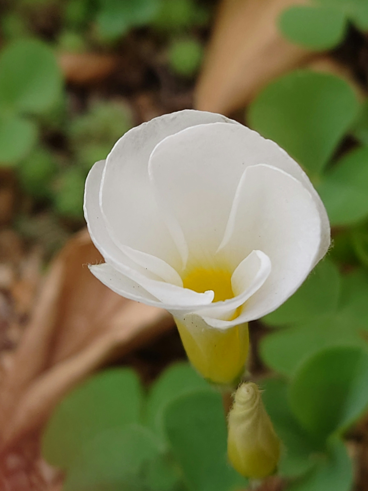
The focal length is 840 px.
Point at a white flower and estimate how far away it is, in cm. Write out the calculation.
Position in the image: (204, 224)
Endpoints: (100, 161), (298, 285)
Span in the image = sqrt((298 - 100)^2 + (285 - 161)^2) = 234 px
Real span ≈ 2.9 cm
Depth = focal length * real span / span in the image = 840 * 2.9 / 234 = 10.4 cm
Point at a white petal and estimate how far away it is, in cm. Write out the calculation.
Position in the image: (212, 181)
Endpoints: (160, 206), (281, 149)
Span in the image = sqrt((281 - 160)^2 + (206 - 149)^2) = 134 px
Real span ≈ 1.7 cm
Depth = focal length * real span / span in the image = 840 * 1.7 / 134 = 10.7 cm
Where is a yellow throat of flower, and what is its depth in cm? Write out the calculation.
Position in the image: (210, 340)
Endpoints: (204, 268), (222, 383)
Span in the image = sqrt((222 - 204)^2 + (383 - 268)^2) = 116 px
Real span ≈ 1.6 cm
Depth = focal length * real span / span in the image = 840 * 1.6 / 116 = 11.6 cm
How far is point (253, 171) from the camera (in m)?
0.099
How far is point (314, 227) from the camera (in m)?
0.097
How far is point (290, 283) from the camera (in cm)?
9.8
